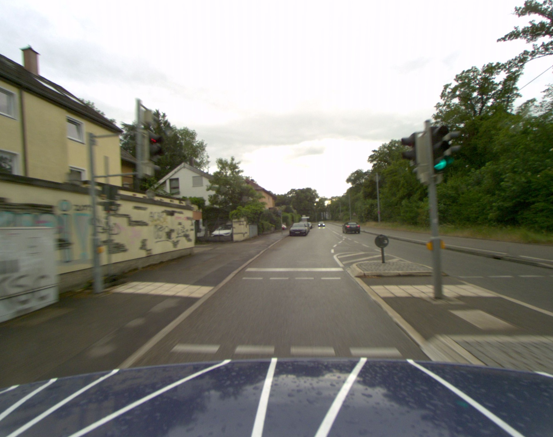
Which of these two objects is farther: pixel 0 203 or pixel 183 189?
pixel 183 189

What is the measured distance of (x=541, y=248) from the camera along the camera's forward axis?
11.0 metres

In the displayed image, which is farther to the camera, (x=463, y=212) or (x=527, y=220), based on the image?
(x=463, y=212)

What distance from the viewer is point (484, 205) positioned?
58.9 feet

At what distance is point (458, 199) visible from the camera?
71.7 feet

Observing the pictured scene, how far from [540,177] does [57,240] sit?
2073 centimetres

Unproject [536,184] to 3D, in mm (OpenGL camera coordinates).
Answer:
(14767, 1900, -15214)

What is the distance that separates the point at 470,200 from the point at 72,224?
23.9 metres

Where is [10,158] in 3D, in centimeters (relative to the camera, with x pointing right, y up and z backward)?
(-1147, 258, -1139)

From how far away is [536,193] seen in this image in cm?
1441

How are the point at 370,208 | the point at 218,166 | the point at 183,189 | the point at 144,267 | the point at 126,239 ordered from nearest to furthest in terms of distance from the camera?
the point at 126,239
the point at 144,267
the point at 218,166
the point at 183,189
the point at 370,208

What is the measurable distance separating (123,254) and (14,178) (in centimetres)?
872

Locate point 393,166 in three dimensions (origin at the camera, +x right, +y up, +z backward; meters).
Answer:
(19.08, 8.44, -43.74)

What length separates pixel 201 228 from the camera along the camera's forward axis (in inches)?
1010

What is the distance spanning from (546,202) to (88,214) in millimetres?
19587

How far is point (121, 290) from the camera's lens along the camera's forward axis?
20.3 feet

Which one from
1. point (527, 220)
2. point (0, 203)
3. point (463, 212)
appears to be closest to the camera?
point (0, 203)

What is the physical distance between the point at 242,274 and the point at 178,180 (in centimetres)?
2984

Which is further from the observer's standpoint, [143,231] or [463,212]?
[463,212]

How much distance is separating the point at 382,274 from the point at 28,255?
7751mm

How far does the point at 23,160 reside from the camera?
38.1 feet

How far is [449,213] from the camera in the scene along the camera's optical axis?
869 inches

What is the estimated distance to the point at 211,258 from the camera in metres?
11.7
